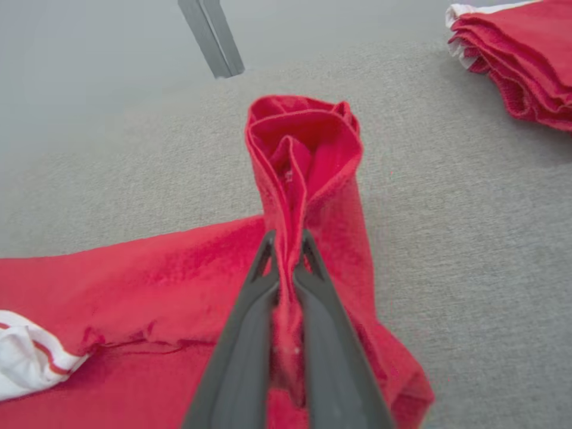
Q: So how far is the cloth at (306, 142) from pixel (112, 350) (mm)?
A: 171
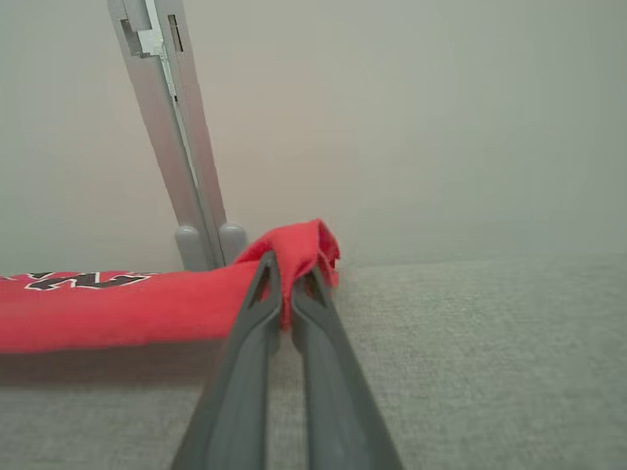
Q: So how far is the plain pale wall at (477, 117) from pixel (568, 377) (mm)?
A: 316
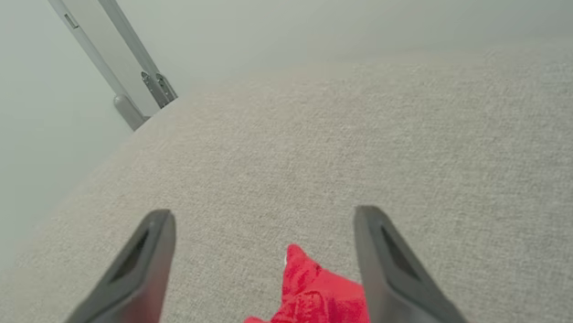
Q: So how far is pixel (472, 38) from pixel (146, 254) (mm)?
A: 691
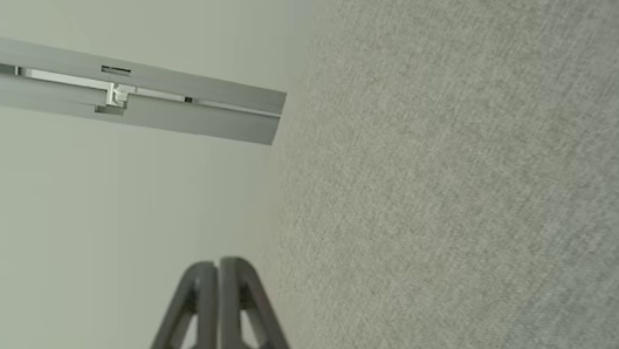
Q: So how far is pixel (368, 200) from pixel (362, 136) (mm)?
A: 36
